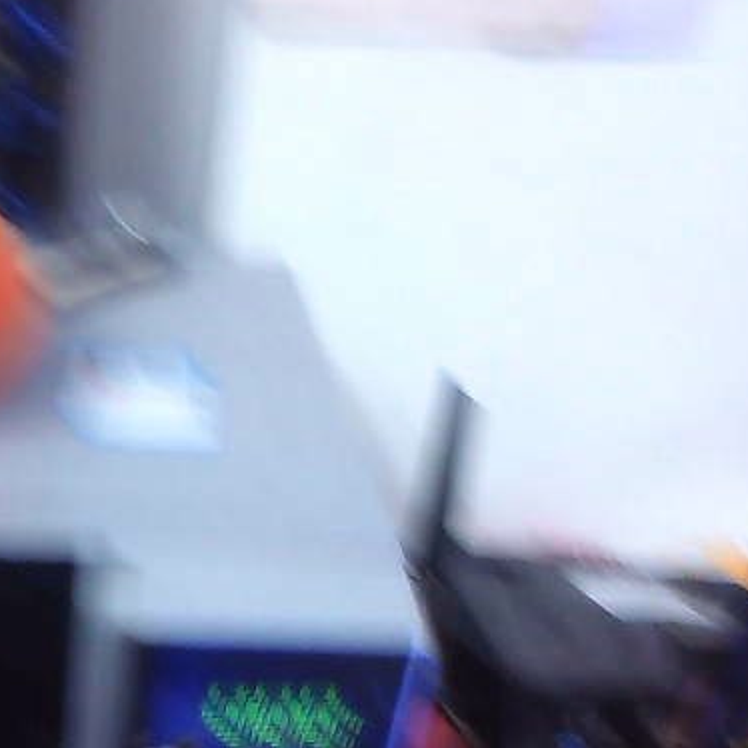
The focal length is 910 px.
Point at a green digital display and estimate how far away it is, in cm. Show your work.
Pixel: (249, 717)
Edge pixels: (203, 719), (363, 719)
Size in pixels = 363 - 203 = 160 px
Actual size ≈ 4.1 cm
Depth = focal length · actual size / size in pixels = 910 · 4.1 / 160 = 23.3 cm
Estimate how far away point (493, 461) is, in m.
0.717
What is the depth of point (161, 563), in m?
0.237
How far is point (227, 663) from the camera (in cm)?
22.0
